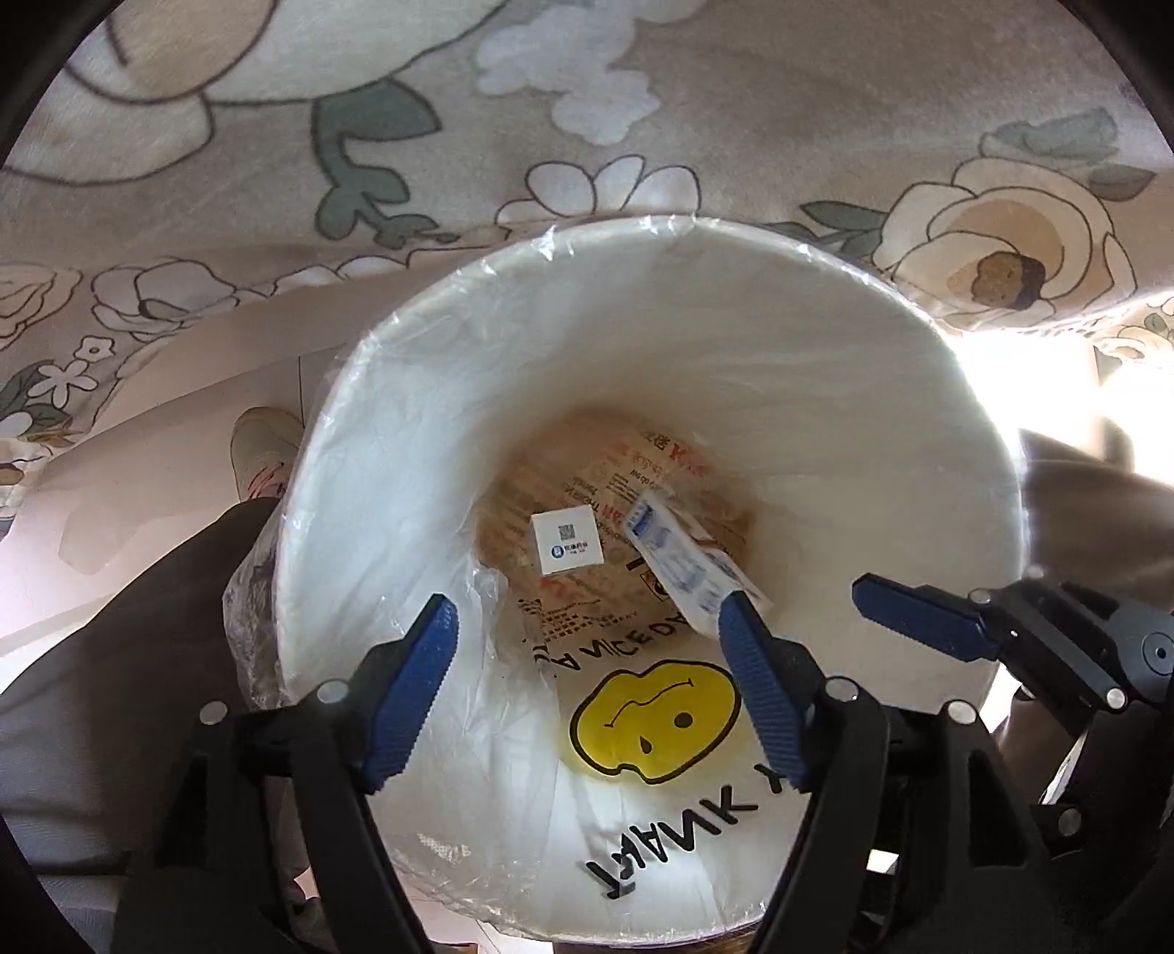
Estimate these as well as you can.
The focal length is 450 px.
1. which one closer to camera, the floral bedcover or the small white QR card?
The floral bedcover.
2. How wide is the small white QR card, for grasping purposes? Give it in cm.
Roughly 4.3 cm.
3. Range to the white trash bin? Give it in cm.
Roughly 16.2 cm.
4. Quick one: depth of the shoe? Give it in cm.
Roughly 31.1 cm.
